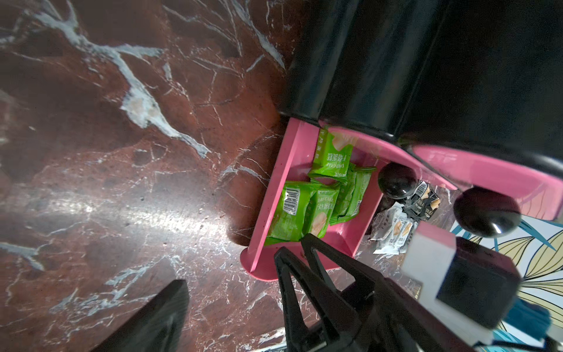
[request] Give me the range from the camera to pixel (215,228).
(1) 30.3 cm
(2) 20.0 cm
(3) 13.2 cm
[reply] (2) 20.0 cm
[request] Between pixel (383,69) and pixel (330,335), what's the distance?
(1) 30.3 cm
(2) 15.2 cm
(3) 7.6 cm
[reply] (2) 15.2 cm
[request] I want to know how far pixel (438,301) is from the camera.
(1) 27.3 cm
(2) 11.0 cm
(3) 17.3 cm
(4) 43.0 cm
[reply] (2) 11.0 cm
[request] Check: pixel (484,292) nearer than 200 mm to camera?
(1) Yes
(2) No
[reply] (1) Yes
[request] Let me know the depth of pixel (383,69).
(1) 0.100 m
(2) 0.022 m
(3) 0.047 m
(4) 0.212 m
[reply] (1) 0.100 m
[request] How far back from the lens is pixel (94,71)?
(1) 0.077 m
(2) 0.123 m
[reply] (2) 0.123 m
